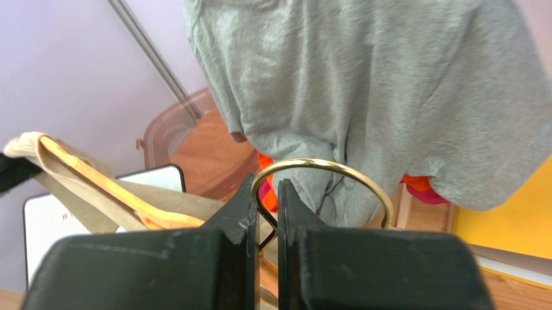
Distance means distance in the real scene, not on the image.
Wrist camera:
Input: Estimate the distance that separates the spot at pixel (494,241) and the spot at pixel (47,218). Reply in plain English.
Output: A straight line from the spot at pixel (494,241) to the spot at pixel (47,218) would be 0.835m long.
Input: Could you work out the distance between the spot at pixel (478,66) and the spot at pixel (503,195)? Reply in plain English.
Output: The segment joining the spot at pixel (478,66) and the spot at pixel (503,195) has a length of 0.157m.
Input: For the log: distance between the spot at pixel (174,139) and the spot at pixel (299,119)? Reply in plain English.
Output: From the spot at pixel (174,139) to the spot at pixel (299,119) it is 0.587m.
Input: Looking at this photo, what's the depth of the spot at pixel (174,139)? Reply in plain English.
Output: The picture puts the spot at pixel (174,139) at a depth of 0.914m.
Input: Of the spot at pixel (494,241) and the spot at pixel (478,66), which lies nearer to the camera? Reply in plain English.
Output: Out of the spot at pixel (494,241) and the spot at pixel (478,66), closest to the camera is the spot at pixel (478,66).
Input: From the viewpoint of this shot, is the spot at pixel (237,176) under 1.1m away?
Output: Yes
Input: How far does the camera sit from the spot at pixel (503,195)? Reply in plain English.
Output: Measured from the camera, the spot at pixel (503,195) is 0.281m away.
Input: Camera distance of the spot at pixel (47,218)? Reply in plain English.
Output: The picture puts the spot at pixel (47,218) at a depth of 0.610m.
